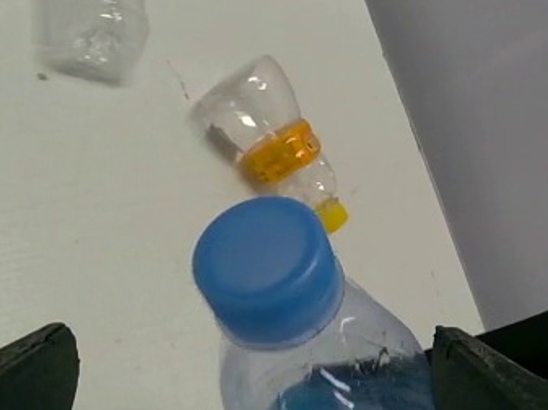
The lateral move that lines the hand up with the orange bottle at [278, 140] is 0.7 cm right.
